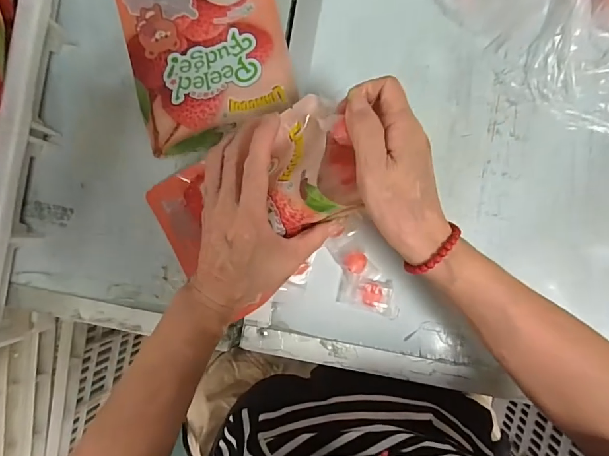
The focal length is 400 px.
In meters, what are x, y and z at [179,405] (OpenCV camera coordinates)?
(-0.096, 0.136, 0.303)

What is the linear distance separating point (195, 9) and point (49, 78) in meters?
0.166

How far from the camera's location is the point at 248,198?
0.934ft

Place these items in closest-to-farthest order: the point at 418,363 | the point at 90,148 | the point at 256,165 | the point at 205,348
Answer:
the point at 256,165, the point at 205,348, the point at 418,363, the point at 90,148

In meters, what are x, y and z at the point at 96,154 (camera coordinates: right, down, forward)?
(-0.214, -0.075, 0.418)

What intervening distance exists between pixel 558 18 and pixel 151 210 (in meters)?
0.431

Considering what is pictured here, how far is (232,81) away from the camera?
0.399 metres

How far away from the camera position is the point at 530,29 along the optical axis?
1.267 feet

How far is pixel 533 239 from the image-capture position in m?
0.377

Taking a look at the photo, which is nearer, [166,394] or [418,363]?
[166,394]

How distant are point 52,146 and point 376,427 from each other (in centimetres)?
41.7

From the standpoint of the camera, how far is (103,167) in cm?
41.8

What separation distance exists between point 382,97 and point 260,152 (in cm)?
8.9

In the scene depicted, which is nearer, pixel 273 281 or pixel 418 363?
pixel 273 281

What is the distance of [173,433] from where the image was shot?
1.003ft

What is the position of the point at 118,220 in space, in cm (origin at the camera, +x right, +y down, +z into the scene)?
(-19.0, -0.7, 41.3)

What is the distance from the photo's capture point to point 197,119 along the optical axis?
1.322ft

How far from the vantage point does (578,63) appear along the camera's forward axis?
1.230ft

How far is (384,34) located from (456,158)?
0.138 metres

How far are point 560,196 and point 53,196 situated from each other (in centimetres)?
50.6

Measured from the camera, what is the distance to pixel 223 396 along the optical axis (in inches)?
18.85

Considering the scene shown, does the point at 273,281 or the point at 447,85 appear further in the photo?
the point at 447,85

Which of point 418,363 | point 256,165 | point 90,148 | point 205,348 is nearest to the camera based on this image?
point 256,165
